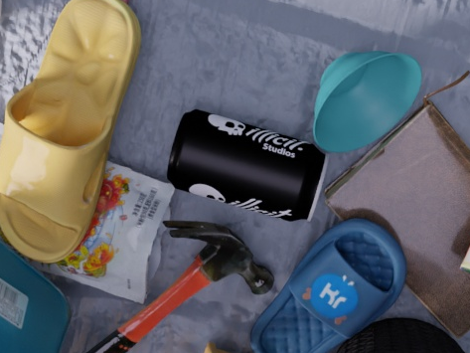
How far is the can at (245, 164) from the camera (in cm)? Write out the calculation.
Edges: (171, 145), (320, 188)
Actual size ≈ 15.2 cm
Size in the image = √((320 - 171)² + (188 - 145)²) = 155 px
Focal length ≈ 910 px
Depth = focal length × actual size / size in the image = 910 × 15.2 / 155 = 89.2 cm
